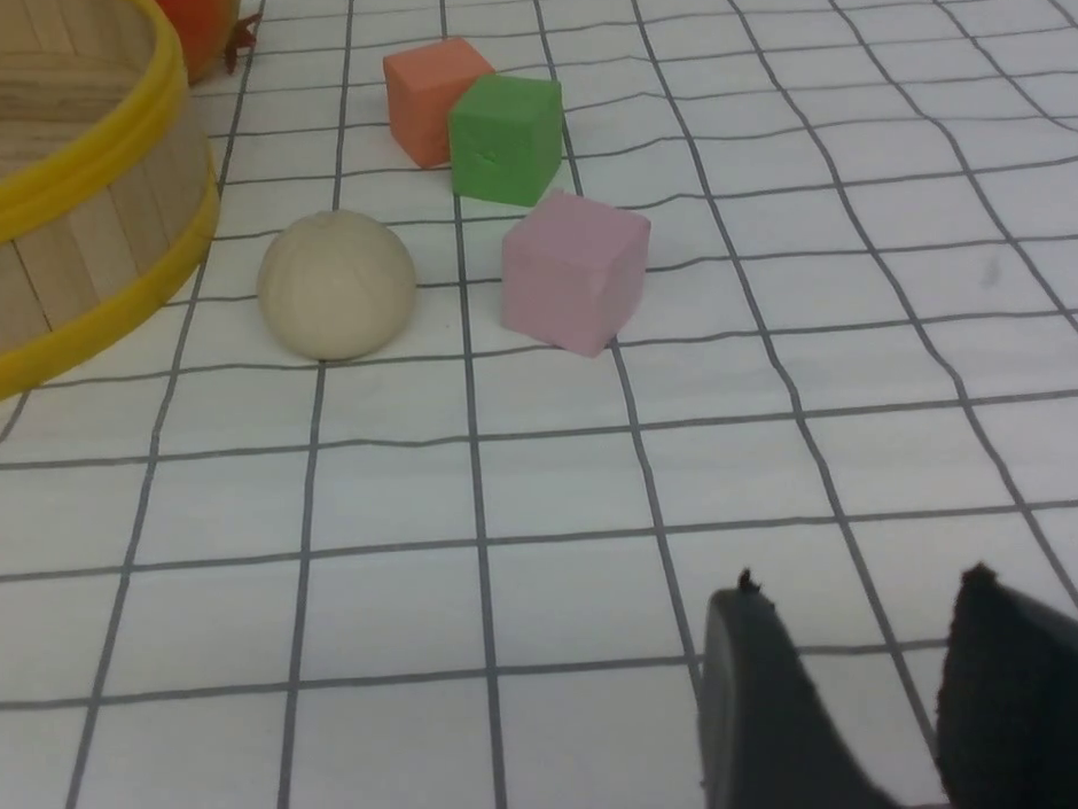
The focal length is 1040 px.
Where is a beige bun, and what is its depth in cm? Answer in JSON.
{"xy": [336, 285], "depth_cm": 32.1}
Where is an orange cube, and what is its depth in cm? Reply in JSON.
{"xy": [431, 99], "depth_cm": 39.5}
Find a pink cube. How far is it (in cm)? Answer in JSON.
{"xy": [575, 273], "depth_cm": 30.5}
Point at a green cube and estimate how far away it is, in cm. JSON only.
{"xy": [507, 138], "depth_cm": 37.3}
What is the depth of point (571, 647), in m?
0.248
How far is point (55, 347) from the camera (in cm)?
32.9
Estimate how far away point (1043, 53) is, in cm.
44.9
